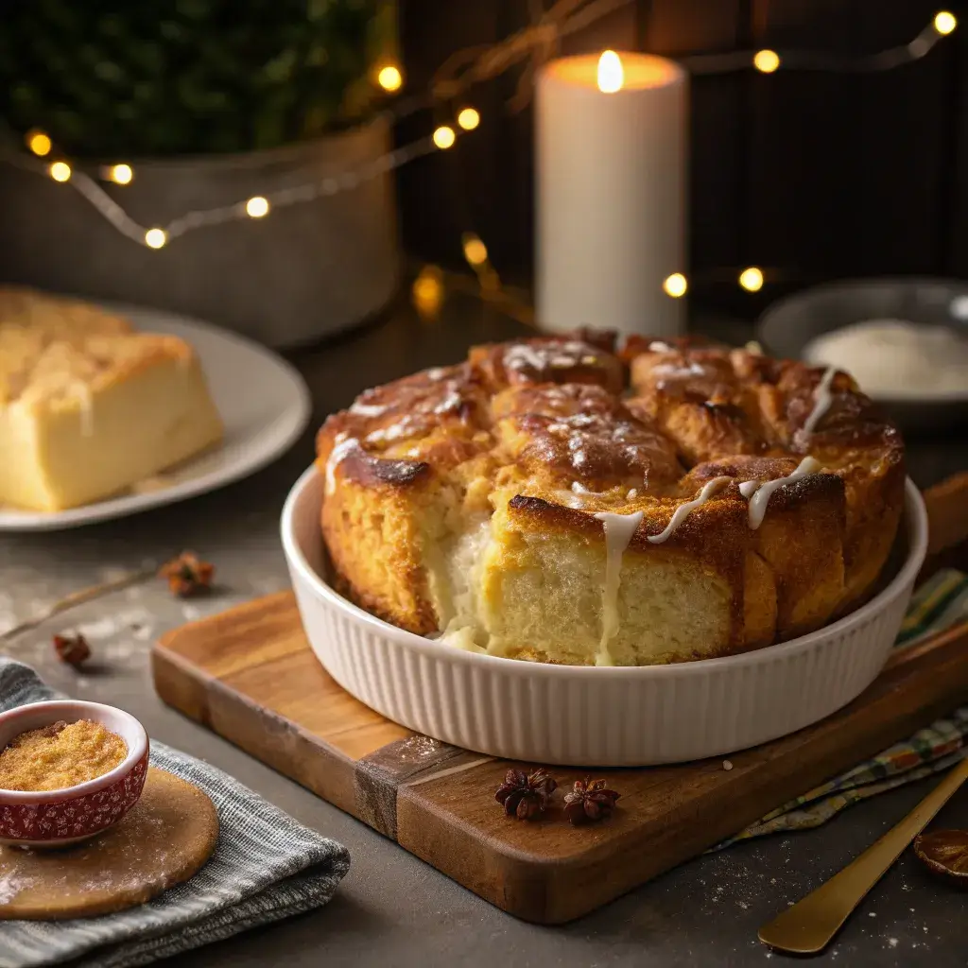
3D distance between the white ceramic baking dish located at (x=581, y=691) and the golden-brown baked bread located at (x=613, y=498) - 7.3cm
the point at (x=958, y=704) z-depth - 91.7cm
the white pillar candle depth from viewpoint - 123.6cm
the white glaze drizzle located at (x=613, y=573) camera range - 81.9cm
distance the white pillar candle located at (x=611, y=193) to the scattered star anise located at (x=525, y=793) - 49.7cm
the golden-brown baked bread located at (x=613, y=498)-the point at (x=150, y=177) closer to camera - The golden-brown baked bread located at (x=613, y=498)
the scattered star anise located at (x=525, y=793) distance from lens - 82.1cm
depth to the white ceramic baking dish - 82.8cm
